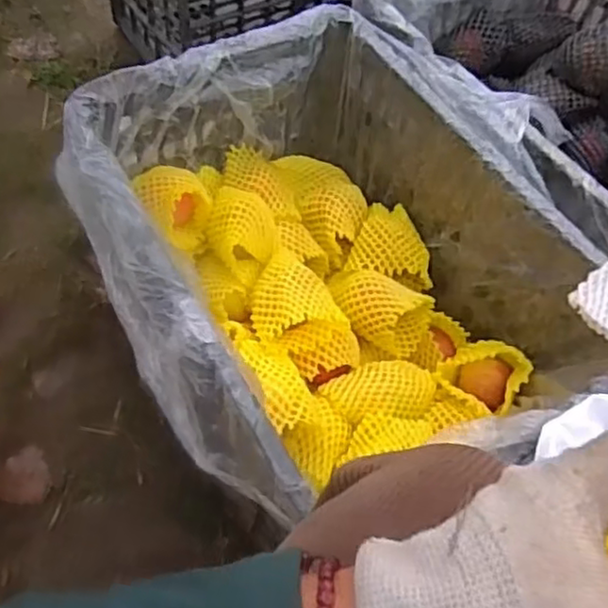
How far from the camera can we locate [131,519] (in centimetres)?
72.3

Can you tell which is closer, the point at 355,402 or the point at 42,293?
the point at 355,402

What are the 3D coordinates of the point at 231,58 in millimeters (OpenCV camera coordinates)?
(-78, -259, 686)

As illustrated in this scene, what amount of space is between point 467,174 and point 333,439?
0.294 meters

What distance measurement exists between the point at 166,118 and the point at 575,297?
42.7 centimetres

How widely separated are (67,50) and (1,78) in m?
0.121

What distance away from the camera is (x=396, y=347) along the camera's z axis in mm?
742

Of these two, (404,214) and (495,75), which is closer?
(404,214)

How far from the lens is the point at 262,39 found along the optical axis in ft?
2.290

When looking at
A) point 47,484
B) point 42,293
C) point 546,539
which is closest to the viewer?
point 546,539

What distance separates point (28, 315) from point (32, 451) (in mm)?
175

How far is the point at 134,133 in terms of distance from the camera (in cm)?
67.9

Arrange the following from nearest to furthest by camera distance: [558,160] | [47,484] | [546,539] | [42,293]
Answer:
1. [546,539]
2. [558,160]
3. [47,484]
4. [42,293]

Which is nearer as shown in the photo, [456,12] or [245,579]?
[245,579]

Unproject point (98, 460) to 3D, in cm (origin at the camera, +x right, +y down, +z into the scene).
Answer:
(-24.0, 18.1, 75.8)

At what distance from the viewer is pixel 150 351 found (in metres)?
0.553

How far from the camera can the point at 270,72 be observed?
28.67 inches

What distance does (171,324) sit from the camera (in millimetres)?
527

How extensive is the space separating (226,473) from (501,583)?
1.088 ft

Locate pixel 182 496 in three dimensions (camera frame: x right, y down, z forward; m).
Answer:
(-0.136, 0.211, 0.733)

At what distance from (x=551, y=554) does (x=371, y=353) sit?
0.549 meters

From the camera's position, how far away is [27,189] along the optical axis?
94.3cm

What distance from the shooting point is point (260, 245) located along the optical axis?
0.722 m
